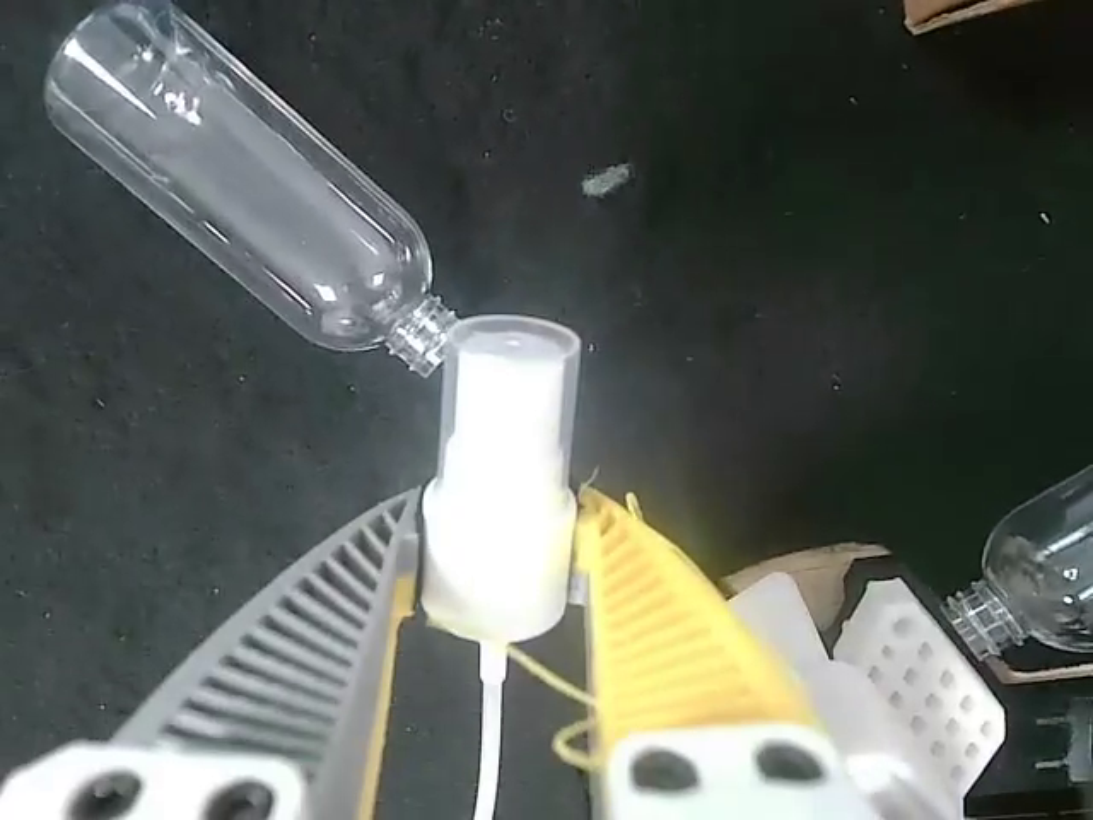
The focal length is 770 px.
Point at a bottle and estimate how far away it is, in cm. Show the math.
Position in the image: (146, 93)
Edge pixels: (207, 254), (313, 129)
Size in the image = sqrt((313 - 207)^2 + (254 - 129)^2) = 164 px
Physical size: about 4.3 cm
Distance from the camera = focal length * physical size / size in the image = 770 * 4.3 / 164 = 20.2 cm
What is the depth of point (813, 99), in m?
0.201
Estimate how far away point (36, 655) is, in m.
0.286
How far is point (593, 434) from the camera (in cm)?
23.4
